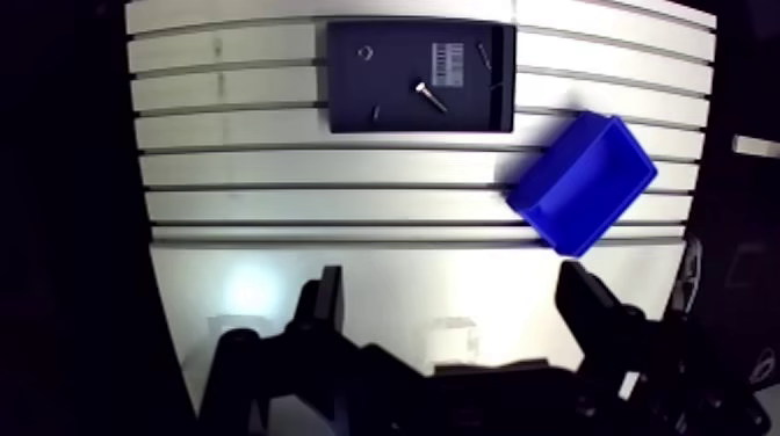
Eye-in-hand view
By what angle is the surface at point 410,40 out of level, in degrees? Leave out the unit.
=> 2
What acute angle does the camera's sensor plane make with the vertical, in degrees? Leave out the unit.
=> 69
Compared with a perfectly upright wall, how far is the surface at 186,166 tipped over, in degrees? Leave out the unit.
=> 90
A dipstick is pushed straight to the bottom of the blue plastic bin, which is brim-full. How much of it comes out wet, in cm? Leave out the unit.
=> 7.0
